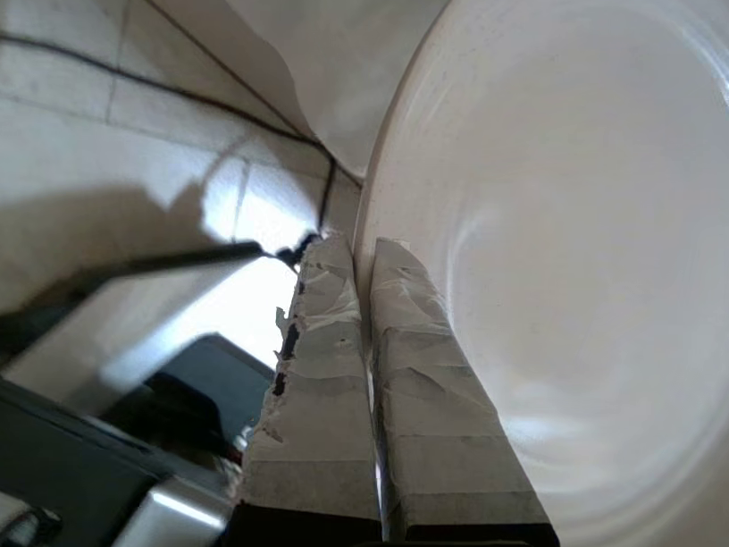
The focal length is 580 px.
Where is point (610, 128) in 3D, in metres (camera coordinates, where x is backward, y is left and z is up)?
(-0.179, -0.072, 0.042)

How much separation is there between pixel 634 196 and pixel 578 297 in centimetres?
3.6

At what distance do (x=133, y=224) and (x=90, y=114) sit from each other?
135mm

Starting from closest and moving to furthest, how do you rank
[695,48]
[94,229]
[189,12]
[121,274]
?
[695,48]
[121,274]
[189,12]
[94,229]

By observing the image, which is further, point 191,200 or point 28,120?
point 191,200

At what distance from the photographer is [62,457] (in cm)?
28.4

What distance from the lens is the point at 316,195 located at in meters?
0.805

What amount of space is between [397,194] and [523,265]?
1.92 inches

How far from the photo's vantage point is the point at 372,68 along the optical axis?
1.361 ft

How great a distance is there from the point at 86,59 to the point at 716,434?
680 millimetres

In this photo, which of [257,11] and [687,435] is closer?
[687,435]

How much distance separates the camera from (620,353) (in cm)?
19.2

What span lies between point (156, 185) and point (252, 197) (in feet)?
0.408

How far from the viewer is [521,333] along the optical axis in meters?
0.176

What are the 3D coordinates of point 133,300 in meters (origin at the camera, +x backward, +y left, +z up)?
(-0.495, 0.203, -0.024)

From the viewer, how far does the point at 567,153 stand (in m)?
0.174

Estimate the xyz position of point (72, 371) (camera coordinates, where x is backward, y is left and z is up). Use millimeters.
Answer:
(-474, 249, -83)

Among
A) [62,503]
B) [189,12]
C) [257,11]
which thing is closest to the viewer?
[62,503]

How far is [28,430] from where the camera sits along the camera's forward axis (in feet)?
0.896

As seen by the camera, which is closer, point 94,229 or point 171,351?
point 171,351

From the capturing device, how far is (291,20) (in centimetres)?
41.9

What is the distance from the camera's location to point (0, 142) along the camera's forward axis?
612 mm

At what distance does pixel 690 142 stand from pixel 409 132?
0.102 meters
